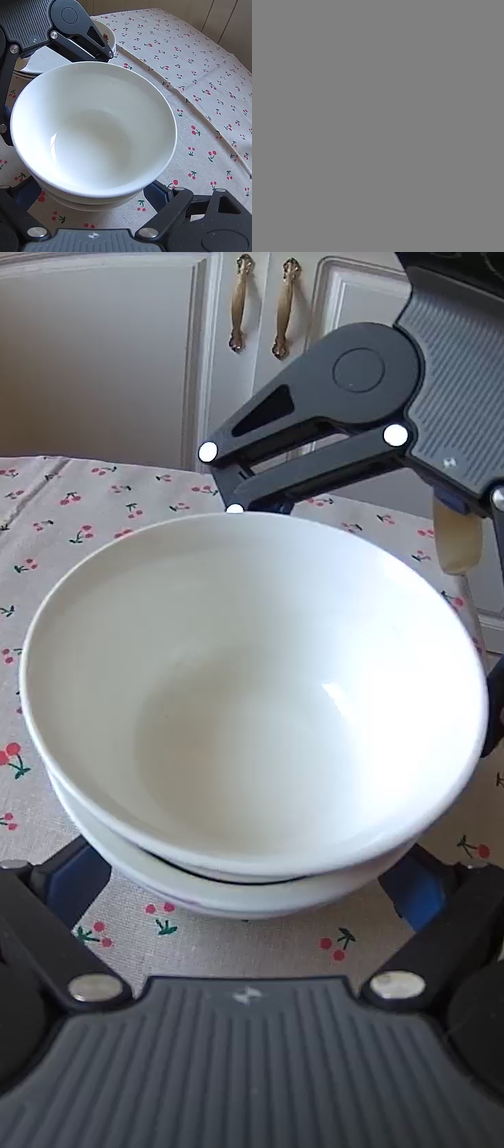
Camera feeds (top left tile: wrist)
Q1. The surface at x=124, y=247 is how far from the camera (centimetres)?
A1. Close to 4.8 cm.

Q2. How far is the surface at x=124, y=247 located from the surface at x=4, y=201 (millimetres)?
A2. They're about 56 mm apart.

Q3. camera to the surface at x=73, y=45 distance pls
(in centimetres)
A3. Close to 15.8 cm.

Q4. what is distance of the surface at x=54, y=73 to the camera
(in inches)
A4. About 5.0 in from the camera.

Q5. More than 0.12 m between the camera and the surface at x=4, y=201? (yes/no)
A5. No.

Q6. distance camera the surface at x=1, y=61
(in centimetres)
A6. It's roughly 11.5 cm from the lens.

